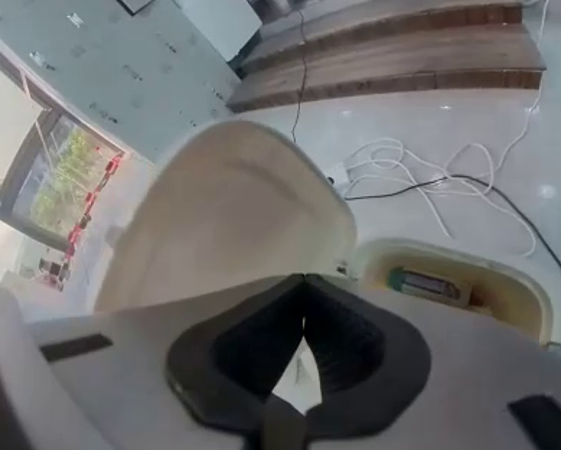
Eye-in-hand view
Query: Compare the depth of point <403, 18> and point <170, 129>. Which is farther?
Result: point <170, 129>
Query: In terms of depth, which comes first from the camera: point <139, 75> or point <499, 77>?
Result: point <499, 77>
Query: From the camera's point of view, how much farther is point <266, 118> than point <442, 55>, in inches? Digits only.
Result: 27.4
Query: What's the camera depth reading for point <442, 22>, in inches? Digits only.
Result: 20.9
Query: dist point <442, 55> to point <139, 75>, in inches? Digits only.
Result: 63.2
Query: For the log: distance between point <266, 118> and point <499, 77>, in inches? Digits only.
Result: 47.6
